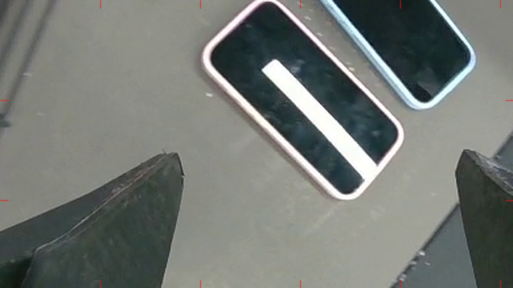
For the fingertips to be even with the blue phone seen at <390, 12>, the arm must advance 24 cm.
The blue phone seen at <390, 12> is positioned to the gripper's right.
